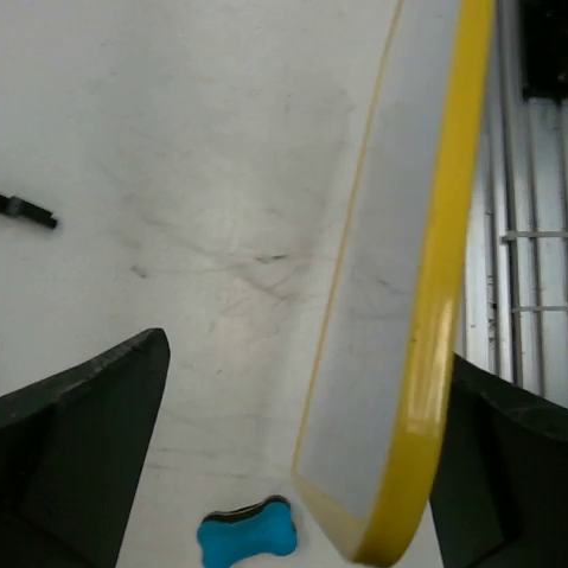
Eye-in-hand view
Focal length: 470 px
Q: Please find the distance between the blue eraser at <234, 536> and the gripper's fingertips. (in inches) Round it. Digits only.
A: 10
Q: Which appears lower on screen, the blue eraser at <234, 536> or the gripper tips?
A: the blue eraser at <234, 536>
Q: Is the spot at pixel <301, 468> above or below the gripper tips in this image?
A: below
